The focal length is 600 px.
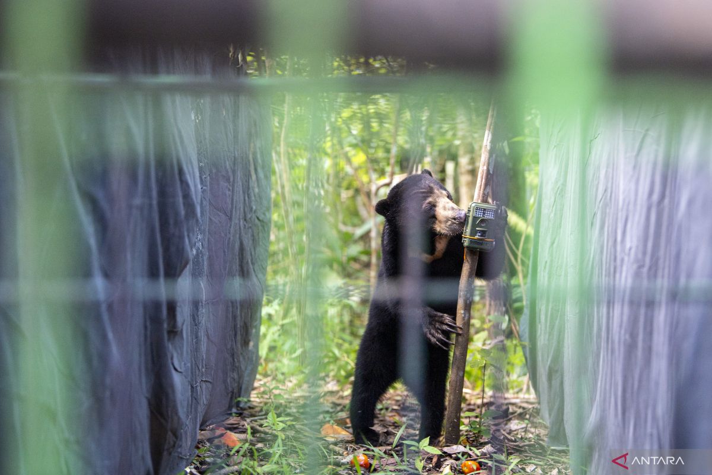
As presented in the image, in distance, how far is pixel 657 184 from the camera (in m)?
1.87

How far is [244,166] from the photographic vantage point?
3023 millimetres

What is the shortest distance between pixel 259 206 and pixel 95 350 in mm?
1753

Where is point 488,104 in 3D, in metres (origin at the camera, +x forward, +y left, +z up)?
(1.97, -0.44, 0.44)

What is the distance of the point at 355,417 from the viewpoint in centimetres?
332

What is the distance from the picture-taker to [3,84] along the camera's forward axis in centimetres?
158

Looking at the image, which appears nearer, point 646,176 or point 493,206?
point 646,176

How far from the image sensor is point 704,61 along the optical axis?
1.40 meters

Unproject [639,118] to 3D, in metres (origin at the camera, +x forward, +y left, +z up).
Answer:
(1.87, -0.89, 0.37)

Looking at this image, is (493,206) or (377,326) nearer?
(493,206)

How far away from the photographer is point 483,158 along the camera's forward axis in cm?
258

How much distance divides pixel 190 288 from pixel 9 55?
3.18 ft

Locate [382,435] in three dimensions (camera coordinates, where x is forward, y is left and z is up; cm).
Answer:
(343, -15, -114)

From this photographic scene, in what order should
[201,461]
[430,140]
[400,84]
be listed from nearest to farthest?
[400,84]
[201,461]
[430,140]

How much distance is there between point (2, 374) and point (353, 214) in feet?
16.0

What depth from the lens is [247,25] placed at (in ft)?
4.33

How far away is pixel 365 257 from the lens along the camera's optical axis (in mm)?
6086

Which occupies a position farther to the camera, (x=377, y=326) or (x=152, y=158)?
(x=377, y=326)

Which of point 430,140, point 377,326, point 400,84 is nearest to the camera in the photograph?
point 400,84

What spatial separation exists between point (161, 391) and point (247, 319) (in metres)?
1.46

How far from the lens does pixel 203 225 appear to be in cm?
243

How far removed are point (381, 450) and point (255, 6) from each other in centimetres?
230

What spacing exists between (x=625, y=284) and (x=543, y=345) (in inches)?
48.3
